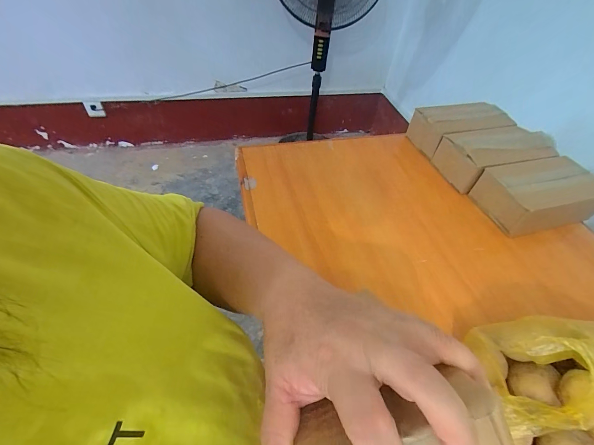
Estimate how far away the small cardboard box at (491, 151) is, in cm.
62.2
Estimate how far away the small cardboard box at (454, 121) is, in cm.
68.4
